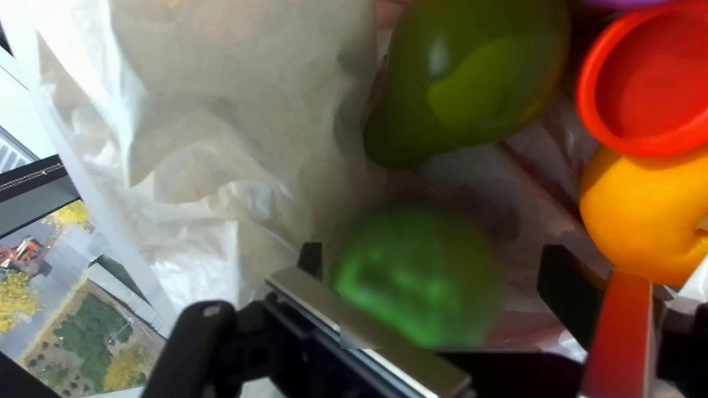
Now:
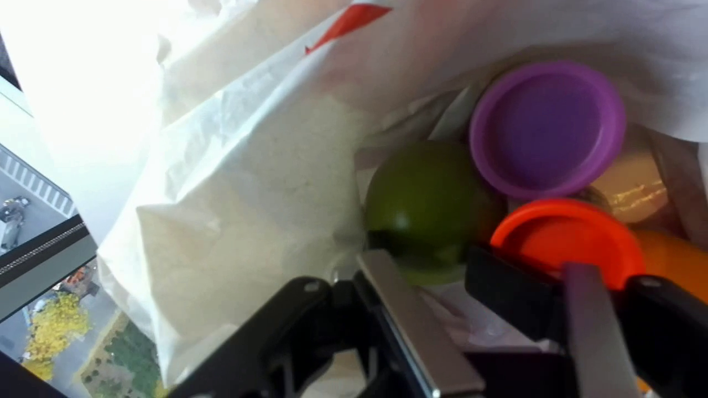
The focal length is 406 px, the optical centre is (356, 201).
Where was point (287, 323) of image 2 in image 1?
on the gripper
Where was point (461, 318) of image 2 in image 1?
[472, 223]
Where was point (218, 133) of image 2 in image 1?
out of view
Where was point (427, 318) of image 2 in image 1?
on the gripper
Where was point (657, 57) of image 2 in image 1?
out of view
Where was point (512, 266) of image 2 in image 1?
on the gripper
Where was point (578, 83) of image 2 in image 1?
out of view
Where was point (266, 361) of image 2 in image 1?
on the gripper
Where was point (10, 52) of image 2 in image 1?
out of view
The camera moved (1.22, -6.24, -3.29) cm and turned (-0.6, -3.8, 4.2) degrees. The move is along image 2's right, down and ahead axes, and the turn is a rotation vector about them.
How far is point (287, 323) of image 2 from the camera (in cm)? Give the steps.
Match in image 1: it moves with the camera, so can't triangulate
Depth by eye ≈ 9.7 cm
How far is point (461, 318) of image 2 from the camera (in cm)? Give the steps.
Match in image 1: (472, 223)
Lens distortion: small
Corrected for the turn = (472, 223) rotated by (0.6, 3.8, -4.2) degrees = (503, 209)
Disparity in y = 209 − 318 = -109 px
Pixels from centre = 209 − 201 = 8 px
Depth = (focal length × move down − pixels from centre × move ahead) ÷ disparity = (406 × (-6.24) − 8 × (-3.29)) ÷ (-109) = (-2533.44 − (-26.32)) ÷ (-109) = -2507.12 ÷ (-109) = 23.0 cm
